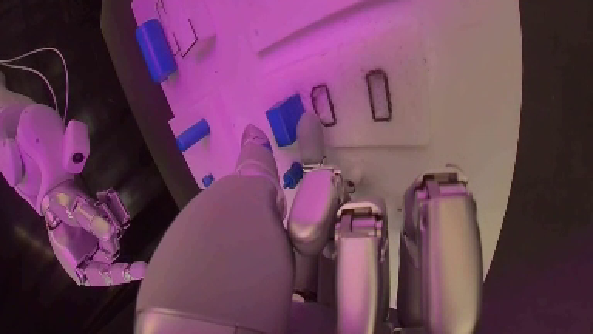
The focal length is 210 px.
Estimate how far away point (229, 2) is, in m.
0.133
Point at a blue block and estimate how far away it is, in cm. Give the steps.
Pixel: (284, 116)
Edges: (272, 127), (300, 117)
Apparent size = sqrt((300 - 272)^2 + (127 - 117)^2) = 30 px
Physical size: about 1.8 cm
Depth = focal length * physical size / apparent size = 210 * 1.8 / 30 = 12.6 cm
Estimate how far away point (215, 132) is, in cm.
20.7
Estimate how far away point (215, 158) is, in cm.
23.1
